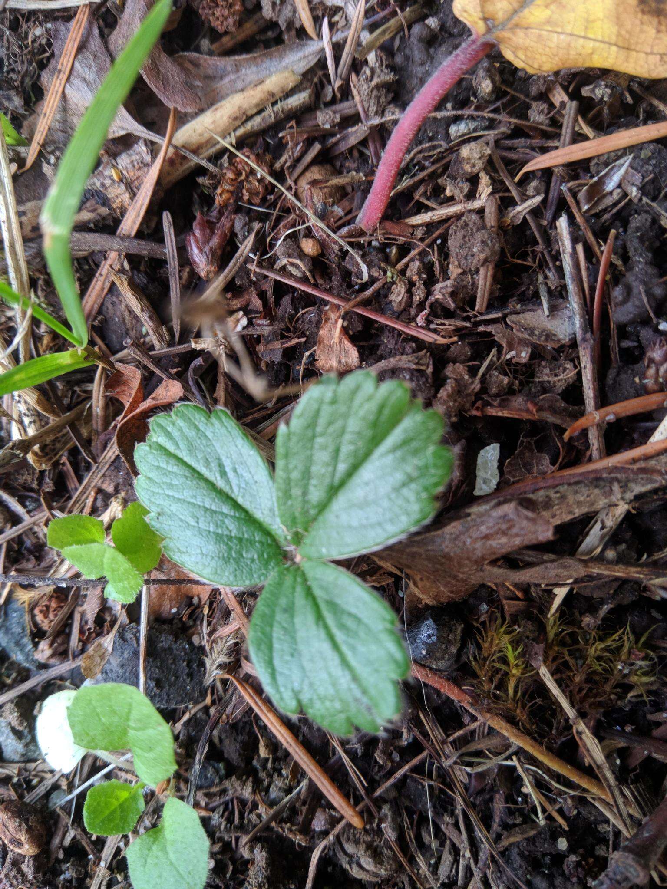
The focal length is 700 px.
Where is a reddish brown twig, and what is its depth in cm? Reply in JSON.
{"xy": [128, 226], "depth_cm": 10.9}
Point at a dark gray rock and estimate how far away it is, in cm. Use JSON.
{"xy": [160, 665], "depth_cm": 10.3}
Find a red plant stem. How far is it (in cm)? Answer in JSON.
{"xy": [415, 123], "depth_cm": 9.2}
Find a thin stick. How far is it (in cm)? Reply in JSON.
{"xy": [581, 332], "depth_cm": 9.2}
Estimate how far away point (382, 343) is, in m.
0.10
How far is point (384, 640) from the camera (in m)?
0.07
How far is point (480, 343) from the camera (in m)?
0.10
